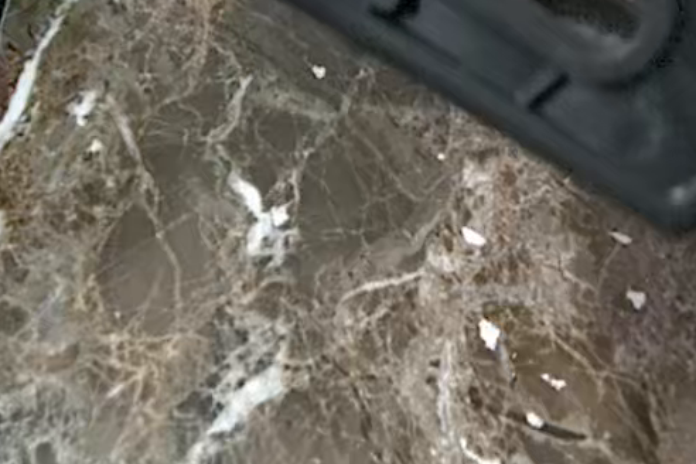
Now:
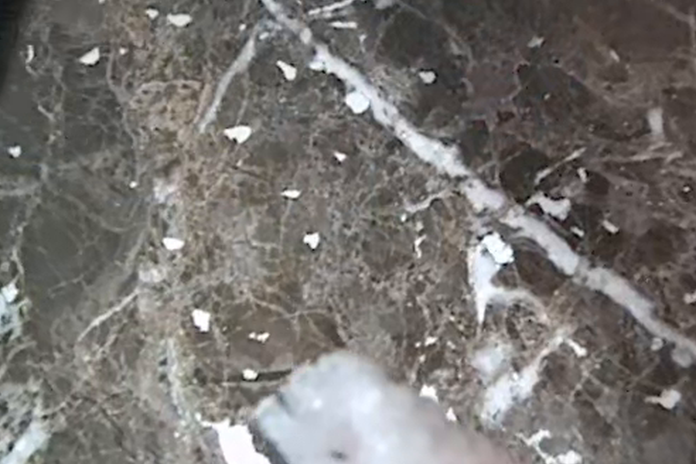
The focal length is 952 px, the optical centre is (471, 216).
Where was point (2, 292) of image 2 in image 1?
[270, 211]
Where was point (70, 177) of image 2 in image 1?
[372, 121]
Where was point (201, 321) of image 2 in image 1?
[488, 336]
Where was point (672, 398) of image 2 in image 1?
out of view
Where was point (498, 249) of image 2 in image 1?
out of view
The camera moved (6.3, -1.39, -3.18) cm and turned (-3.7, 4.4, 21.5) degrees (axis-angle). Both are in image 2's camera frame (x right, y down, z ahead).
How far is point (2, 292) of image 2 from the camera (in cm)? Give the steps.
Match in image 1: (270, 211)
Lens distortion: small
With the camera's turn undone = (270, 211) rotated by (3.7, -4.4, -21.5) degrees = (195, 239)
Parallax in x = 195 − 2 = 193 px
Pixels from centre = 195 − 471 = -276 px
Depth = (focal length × move right − pixels from centre × move ahead) / parallax = (952 × 6.3 − (-276) × (-3.18)) / 193 = (5997.6 − 877.68) / 193 = 5119.92 / 193 = 26.5 cm
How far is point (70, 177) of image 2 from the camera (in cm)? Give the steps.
Match in image 1: (372, 121)
Lens distortion: small
With the camera's turn undone = (372, 121) rotated by (3.7, -4.4, -21.5) degrees = (258, 116)
Parallax in x = 258 − 70 = 188 px
Pixels from centre = 258 − 471 = -213 px
Depth = (focal length × move right − pixels from centre × move ahead) / parallax = (952 × 6.3 − (-213) × (-3.18)) / 188 = (5997.6 − 677.34) / 188 = 5320.26 / 188 = 28.3 cm
